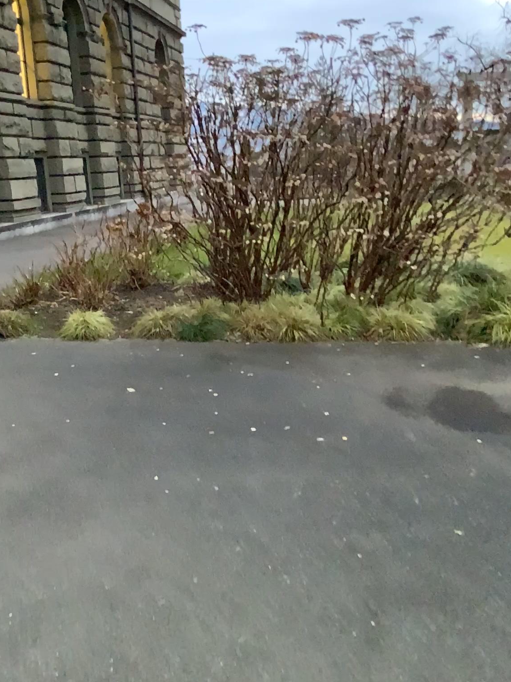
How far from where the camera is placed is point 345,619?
2.50 m

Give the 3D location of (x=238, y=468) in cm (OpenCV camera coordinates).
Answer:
(-9, 66, 371)

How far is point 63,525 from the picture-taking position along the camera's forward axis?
3121mm

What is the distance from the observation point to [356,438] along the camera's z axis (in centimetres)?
410

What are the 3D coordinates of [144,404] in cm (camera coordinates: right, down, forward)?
(-73, 41, 464)

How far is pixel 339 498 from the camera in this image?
3379 millimetres

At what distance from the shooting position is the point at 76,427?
424 cm

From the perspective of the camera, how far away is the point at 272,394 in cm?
483

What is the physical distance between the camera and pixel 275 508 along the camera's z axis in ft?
10.8

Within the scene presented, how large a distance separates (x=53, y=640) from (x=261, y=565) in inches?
32.8

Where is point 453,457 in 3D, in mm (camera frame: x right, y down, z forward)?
(1055, 624, 3828)

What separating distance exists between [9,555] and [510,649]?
1915 mm

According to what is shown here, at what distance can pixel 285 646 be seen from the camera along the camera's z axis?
7.73 feet

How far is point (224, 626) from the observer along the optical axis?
8.06 feet
